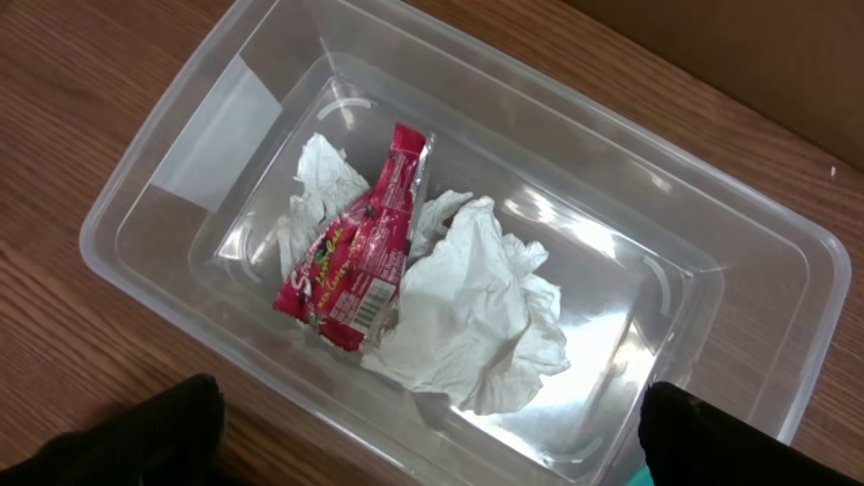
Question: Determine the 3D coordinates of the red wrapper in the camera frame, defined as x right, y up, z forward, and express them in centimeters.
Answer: (-4.8, -0.4, 26.7)

